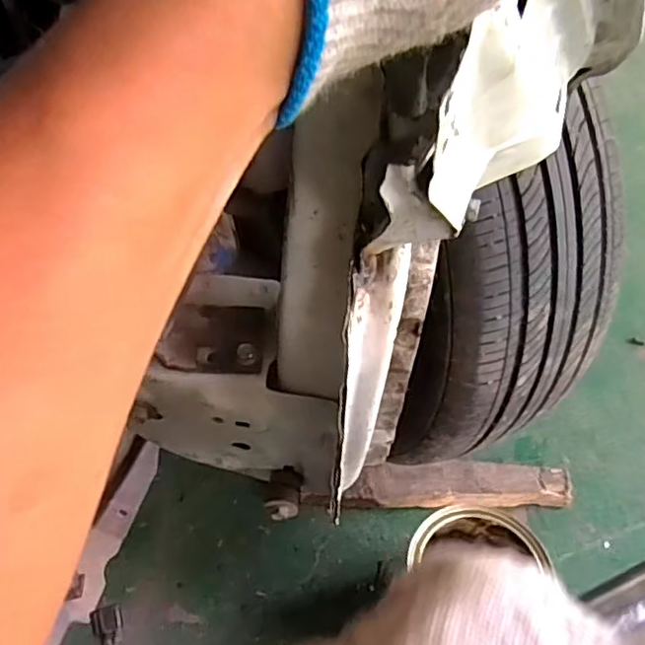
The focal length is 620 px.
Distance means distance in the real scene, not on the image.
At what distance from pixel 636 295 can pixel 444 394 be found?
74.5 cm

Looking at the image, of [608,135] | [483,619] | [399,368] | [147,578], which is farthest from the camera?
[147,578]

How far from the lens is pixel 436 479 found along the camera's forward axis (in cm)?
90.0

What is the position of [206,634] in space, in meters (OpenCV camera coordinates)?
(-0.147, 0.397, 0.784)

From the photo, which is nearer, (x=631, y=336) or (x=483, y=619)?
(x=483, y=619)

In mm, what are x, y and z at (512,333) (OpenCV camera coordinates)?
(173, 10, 563)

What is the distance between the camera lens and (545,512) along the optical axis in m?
0.895

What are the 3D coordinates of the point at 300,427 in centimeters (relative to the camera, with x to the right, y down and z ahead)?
(-1.3, 6.4, 37.4)

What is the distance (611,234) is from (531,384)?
16.2cm

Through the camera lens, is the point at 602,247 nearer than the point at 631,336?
Yes

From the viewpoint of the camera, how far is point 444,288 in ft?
1.810

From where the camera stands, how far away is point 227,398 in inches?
13.88

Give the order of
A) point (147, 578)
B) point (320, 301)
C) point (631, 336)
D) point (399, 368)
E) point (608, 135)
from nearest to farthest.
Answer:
point (320, 301) → point (399, 368) → point (608, 135) → point (147, 578) → point (631, 336)

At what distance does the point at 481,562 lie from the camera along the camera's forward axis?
20.2 cm

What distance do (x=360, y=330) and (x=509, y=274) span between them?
257mm

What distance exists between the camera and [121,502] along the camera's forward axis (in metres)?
0.769

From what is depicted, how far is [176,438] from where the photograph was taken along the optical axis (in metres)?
0.414

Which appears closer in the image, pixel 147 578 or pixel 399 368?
pixel 399 368

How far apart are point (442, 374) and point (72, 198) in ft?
1.740

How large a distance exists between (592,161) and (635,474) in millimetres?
593

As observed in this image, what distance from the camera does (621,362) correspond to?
1.091 metres

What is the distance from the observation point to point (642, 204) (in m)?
1.458
